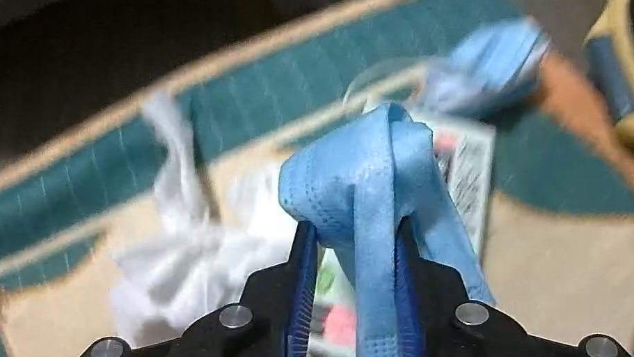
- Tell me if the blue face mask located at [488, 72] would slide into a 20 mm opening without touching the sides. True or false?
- False
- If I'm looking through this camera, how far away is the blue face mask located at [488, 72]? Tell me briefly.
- The camera is 226 mm from the blue face mask located at [488, 72].
